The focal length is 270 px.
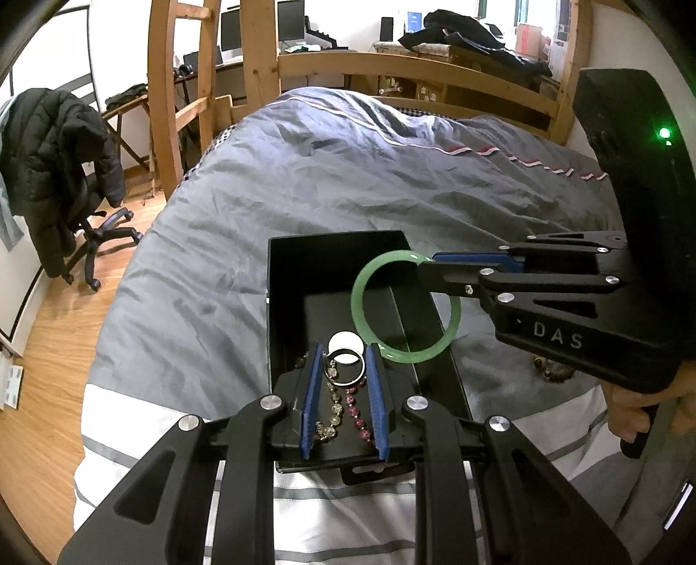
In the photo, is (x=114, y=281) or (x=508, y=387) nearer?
(x=508, y=387)

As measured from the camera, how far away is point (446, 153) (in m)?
0.468

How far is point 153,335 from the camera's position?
0.561 ft

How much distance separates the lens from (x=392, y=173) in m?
0.398

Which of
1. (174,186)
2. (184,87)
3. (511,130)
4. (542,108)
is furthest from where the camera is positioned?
(184,87)

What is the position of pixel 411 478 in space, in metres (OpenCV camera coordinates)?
(0.050, 0.143, 0.161)

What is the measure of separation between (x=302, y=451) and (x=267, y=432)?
0.44 inches

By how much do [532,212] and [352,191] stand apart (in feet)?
0.964

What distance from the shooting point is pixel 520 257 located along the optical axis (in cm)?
12.8

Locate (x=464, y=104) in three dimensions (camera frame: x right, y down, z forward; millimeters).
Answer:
(423, -652, 715)

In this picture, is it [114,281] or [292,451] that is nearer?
[292,451]

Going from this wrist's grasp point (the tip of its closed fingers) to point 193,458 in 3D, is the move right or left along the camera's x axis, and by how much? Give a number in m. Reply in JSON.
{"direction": "left", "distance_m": 0.039}

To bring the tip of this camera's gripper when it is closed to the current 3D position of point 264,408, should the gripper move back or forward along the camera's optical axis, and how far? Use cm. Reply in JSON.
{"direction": "back", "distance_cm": 5.8}

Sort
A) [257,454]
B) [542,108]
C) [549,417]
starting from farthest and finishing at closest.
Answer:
1. [542,108]
2. [549,417]
3. [257,454]

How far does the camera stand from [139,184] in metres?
1.519

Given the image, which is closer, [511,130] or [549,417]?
[549,417]

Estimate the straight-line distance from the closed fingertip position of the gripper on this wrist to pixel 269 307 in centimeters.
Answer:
7.1

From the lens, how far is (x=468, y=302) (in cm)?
26.3

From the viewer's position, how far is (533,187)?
1.250 ft

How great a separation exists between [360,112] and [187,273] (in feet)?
1.428

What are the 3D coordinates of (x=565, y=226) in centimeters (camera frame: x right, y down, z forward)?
(37.9, -10.8, 33.7)

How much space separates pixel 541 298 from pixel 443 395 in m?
0.121

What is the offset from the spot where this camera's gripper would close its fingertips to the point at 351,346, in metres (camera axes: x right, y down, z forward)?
(0.005, 0.015, 0.099)

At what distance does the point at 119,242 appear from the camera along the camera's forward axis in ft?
3.642

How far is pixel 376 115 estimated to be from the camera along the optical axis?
1.524 ft

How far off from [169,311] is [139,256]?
8.6cm

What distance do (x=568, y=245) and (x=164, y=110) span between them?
601 mm
